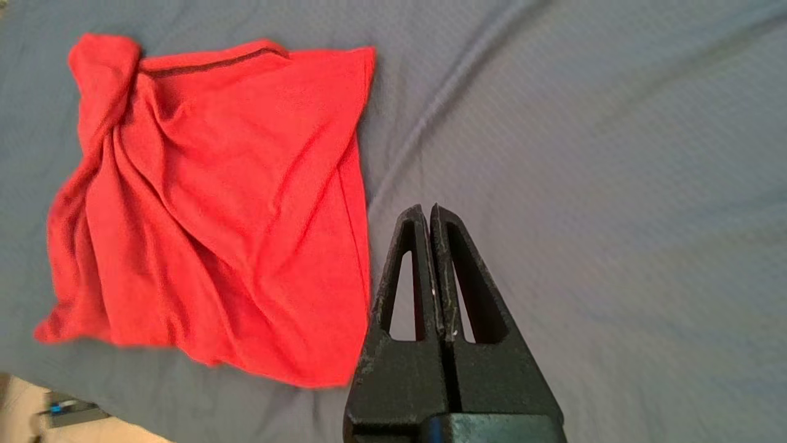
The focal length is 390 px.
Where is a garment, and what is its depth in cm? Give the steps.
Position in the image: (209, 243)
Edges: (197, 360), (233, 48)
Apparent span = sqrt((233 - 197)^2 + (360 - 48)^2) = 314 px
Actual span: about 30.2 cm
Distance = focal length * actual span / apparent span = 390 * 30.2 / 314 = 37.5 cm
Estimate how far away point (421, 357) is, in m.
0.082
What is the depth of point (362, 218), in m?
0.337
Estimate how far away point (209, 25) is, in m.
0.418
